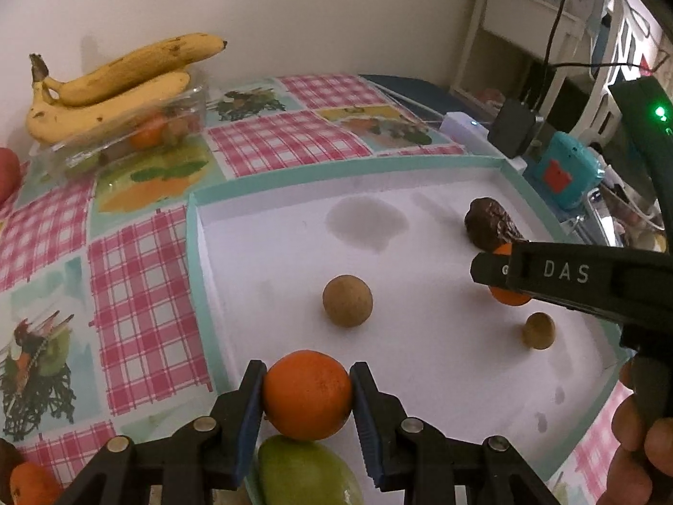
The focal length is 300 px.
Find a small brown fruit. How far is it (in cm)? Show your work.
Position in the image: (348, 302)
Edge pixels: (336, 277), (360, 324)
Span in pixels = sqrt((360 - 336)^2 + (324 - 277)^2) = 53 px
Physical span ≈ 2.6 cm
Distance from the camera = focal length * physical span / span in pixels = 300 * 2.6 / 53 = 14.7 cm
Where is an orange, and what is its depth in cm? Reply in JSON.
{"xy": [305, 389], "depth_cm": 9.4}
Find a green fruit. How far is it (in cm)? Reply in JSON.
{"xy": [311, 491], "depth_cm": 8.6}
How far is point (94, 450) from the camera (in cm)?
11.0
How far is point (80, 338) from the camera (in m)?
0.141
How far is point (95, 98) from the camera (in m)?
0.183
